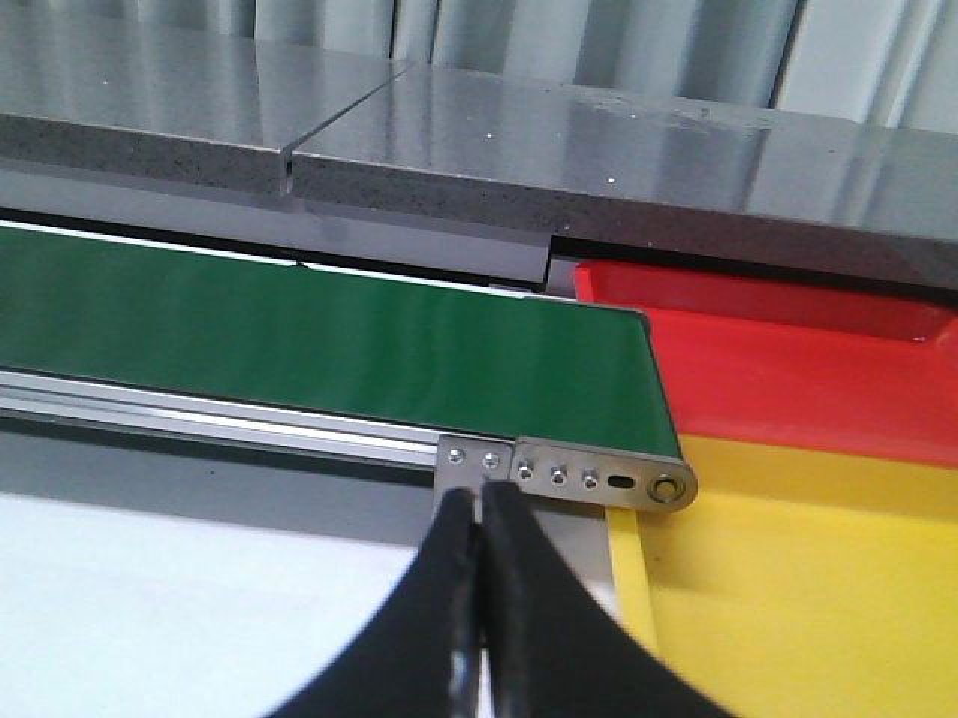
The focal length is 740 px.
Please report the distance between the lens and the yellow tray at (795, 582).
0.358 m.
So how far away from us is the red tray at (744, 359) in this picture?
0.570 m.
